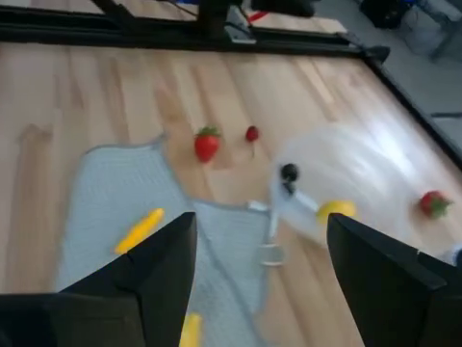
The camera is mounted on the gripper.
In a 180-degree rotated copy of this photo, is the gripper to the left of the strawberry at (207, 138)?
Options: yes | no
yes

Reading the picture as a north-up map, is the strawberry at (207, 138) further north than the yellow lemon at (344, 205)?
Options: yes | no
yes

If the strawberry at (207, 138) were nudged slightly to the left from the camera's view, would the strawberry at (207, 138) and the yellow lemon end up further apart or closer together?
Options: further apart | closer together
further apart

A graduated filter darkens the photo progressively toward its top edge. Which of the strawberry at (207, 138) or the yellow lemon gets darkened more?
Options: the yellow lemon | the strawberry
the strawberry

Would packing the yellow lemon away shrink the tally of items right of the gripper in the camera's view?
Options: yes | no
yes

